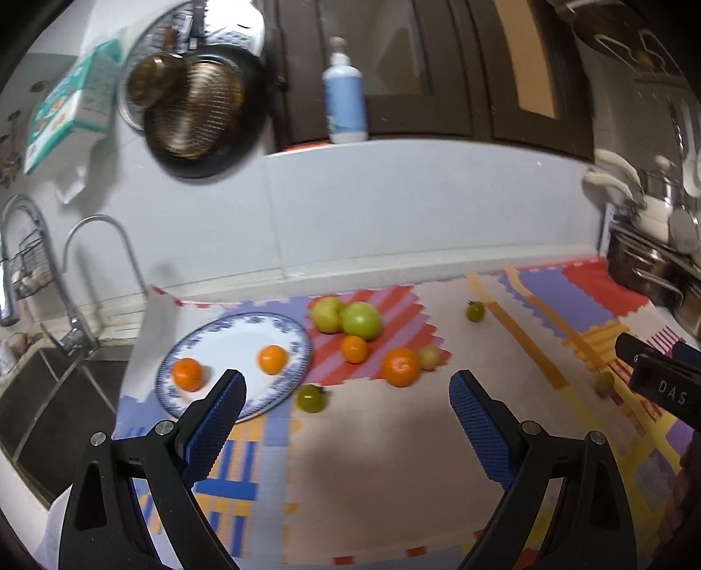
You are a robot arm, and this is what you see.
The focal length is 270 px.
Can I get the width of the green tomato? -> 0.032 m.
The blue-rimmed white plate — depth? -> 0.373 m.
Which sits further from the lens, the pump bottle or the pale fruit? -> The pump bottle.
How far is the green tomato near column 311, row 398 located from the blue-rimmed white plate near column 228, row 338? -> 0.198 m.
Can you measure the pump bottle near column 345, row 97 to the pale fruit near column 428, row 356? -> 0.375 m.
